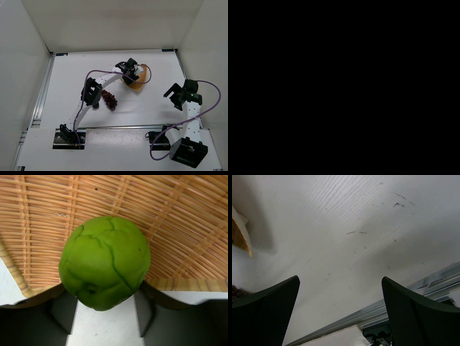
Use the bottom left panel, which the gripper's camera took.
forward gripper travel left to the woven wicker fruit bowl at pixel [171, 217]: 2 centimetres
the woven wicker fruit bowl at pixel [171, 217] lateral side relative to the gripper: right
